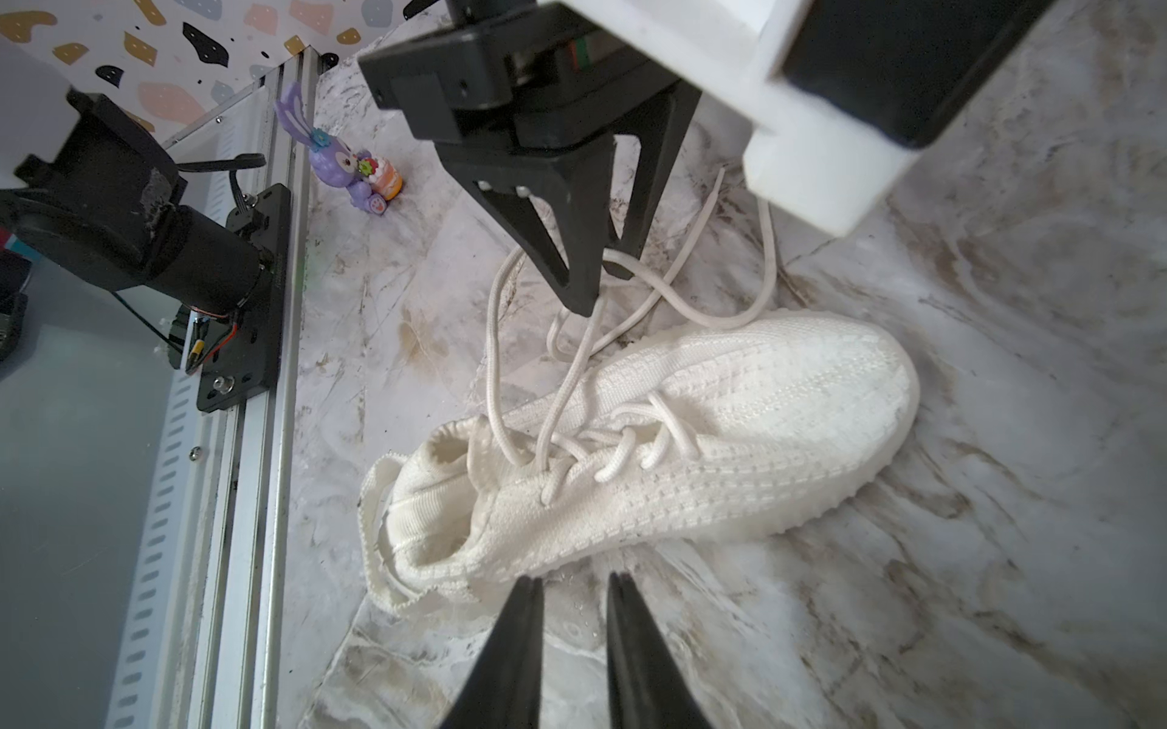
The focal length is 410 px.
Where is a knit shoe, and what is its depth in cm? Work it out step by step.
Pixel: (719, 434)
Opposite edges: (359, 509), (918, 388)
Size in pixels = √((918 - 359)² + (509 - 388)²) = 572 px
True size ≈ 22.3 cm
Distance = focal length × true size / size in pixels = 410 × 22.3 / 572 = 16.0 cm
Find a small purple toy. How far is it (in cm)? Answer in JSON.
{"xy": [366, 175], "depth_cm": 32.0}
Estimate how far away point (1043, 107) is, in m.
0.199
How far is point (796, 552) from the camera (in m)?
0.172
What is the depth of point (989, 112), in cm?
20.6
